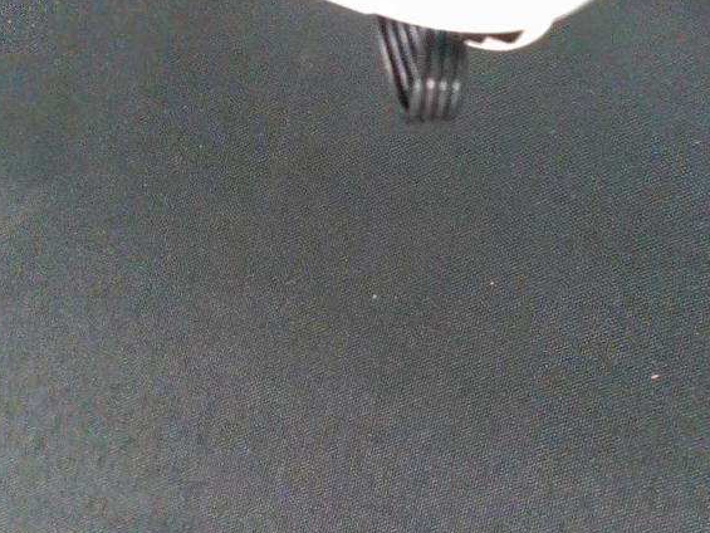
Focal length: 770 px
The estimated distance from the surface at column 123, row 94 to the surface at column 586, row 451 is 156 mm.
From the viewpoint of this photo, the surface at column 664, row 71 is 187 mm away.
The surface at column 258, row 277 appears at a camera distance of 206 mm.
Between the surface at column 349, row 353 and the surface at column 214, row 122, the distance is 74 mm.
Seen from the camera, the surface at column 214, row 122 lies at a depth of 212 mm.
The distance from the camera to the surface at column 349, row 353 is 198 mm.
